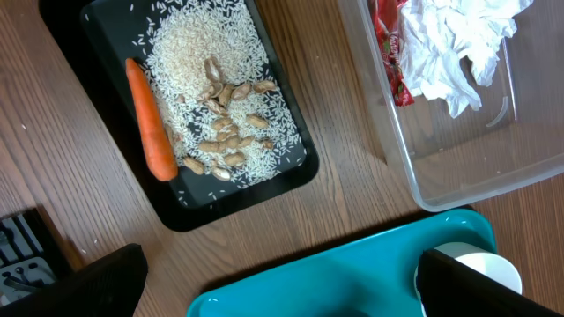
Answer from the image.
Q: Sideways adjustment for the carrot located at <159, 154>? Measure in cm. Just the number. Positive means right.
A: -13.3
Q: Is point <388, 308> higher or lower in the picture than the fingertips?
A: Lower.
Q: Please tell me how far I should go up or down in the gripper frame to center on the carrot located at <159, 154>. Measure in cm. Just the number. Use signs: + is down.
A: 5.9
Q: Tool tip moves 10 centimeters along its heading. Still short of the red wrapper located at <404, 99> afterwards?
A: Yep.
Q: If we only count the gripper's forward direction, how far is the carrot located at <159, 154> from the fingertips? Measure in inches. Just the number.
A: 8.2
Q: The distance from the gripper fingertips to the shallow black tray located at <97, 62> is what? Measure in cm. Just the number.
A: 31.5
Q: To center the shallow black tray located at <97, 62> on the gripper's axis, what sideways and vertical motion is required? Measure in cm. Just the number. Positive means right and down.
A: -19.7, -3.3
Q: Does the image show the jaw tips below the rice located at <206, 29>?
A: Yep.
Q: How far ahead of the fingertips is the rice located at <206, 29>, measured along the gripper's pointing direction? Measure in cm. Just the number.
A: 25.5
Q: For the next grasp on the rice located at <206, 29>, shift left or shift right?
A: left
